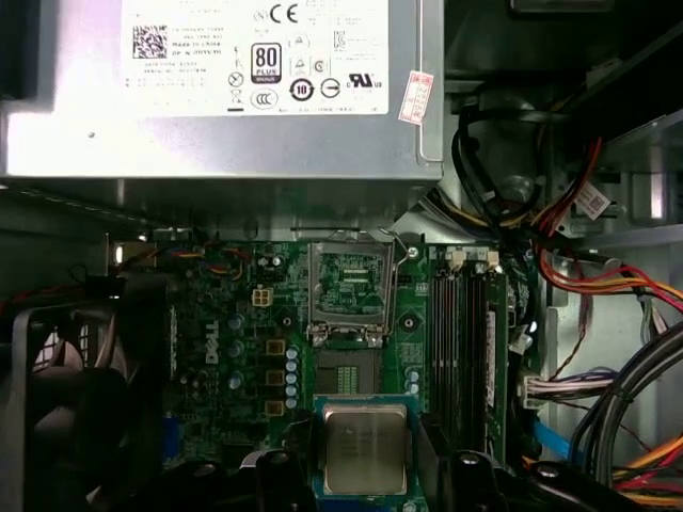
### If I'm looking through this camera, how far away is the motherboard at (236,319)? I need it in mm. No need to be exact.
Looks like 260 millimetres.

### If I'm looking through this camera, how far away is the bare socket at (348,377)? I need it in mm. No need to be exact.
Looks like 258 millimetres.

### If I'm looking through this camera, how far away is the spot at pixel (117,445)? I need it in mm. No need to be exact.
Looks like 170 millimetres.

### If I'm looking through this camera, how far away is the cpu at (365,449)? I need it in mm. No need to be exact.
Looks like 152 millimetres.

